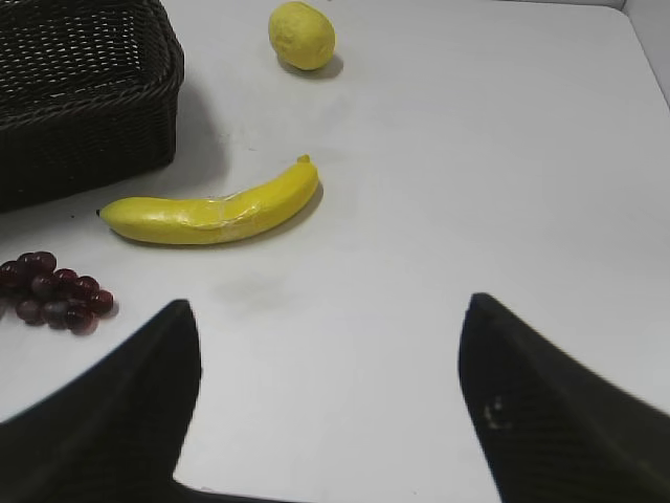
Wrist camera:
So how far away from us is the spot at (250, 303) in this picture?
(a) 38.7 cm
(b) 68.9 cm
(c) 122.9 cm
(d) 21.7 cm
a
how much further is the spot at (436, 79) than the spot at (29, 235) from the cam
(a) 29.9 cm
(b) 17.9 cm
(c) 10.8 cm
c
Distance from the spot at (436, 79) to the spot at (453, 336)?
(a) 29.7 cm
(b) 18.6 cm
a
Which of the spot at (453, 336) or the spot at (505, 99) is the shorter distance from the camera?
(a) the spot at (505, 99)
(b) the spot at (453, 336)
b
